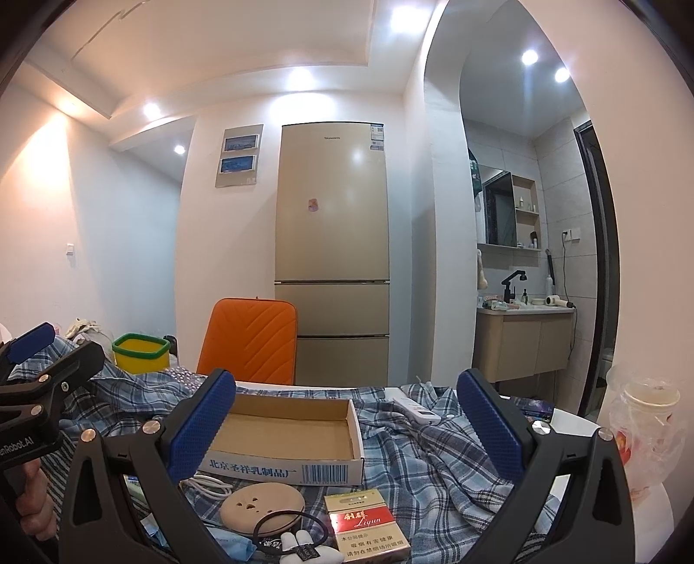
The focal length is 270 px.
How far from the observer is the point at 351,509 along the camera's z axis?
0.616ft

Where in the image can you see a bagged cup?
[646,434]

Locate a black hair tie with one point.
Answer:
(290, 529)

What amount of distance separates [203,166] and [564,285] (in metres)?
2.890

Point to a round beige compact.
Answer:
(260, 508)

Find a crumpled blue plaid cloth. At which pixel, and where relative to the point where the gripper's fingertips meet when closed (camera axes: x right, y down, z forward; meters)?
(429,460), offset (0.107, 0.183, 0.159)

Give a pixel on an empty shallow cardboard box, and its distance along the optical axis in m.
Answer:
[286, 438], 0.344 m

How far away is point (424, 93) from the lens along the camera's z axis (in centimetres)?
121.6

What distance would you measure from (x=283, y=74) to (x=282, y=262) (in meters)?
1.486

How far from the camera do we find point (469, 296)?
128.3 centimetres

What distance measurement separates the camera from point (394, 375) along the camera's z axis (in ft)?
5.769

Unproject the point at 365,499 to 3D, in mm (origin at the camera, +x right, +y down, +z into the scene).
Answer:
(17, 202, 203)

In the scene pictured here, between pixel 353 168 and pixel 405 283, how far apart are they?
2.786 feet

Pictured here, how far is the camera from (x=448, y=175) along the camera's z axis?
1260mm

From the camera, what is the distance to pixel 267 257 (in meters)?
1.689

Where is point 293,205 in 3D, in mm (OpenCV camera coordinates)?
(-247, -402, 1174)

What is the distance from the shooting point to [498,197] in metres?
1.648

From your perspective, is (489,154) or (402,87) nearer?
(402,87)

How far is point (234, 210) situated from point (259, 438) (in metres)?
1.676

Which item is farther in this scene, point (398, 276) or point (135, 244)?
point (135, 244)

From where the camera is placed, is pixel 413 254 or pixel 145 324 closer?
pixel 413 254

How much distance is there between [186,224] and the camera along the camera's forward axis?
1661mm

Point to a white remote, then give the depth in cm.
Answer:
(416, 410), 38.4 cm
